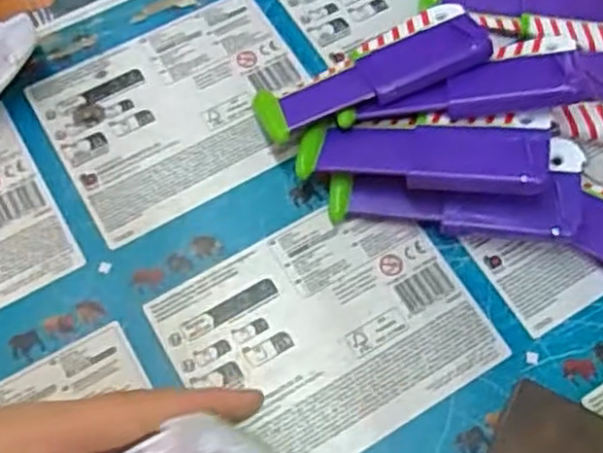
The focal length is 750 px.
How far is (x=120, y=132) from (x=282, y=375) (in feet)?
0.508

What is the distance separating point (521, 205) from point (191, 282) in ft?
0.524

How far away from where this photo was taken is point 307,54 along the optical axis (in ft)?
1.355

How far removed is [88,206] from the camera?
0.373m

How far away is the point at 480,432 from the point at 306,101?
18.0 cm

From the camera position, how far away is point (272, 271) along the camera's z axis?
35.7 cm

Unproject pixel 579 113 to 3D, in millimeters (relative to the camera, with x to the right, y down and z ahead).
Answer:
(141, -57, 372)

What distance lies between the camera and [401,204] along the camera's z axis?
36.0 centimetres

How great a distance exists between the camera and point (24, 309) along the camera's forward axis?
35.3 cm

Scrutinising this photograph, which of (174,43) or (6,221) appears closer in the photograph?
(6,221)

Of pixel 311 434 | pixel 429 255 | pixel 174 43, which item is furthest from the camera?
pixel 174 43

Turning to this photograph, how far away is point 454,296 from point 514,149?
74 millimetres

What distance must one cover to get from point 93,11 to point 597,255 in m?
0.297

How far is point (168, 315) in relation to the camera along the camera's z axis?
0.350 metres

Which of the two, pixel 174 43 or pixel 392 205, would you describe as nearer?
pixel 392 205

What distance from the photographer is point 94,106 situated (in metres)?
0.398

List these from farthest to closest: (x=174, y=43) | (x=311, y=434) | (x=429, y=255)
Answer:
(x=174, y=43)
(x=429, y=255)
(x=311, y=434)

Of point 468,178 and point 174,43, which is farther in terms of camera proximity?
point 174,43

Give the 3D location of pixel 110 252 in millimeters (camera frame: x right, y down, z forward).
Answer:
(-91, 12, 364)

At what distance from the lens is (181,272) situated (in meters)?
0.359

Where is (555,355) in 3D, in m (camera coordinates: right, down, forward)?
(0.118, 0.059, 0.337)

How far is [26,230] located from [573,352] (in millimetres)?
266

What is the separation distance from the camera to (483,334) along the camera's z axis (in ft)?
1.123
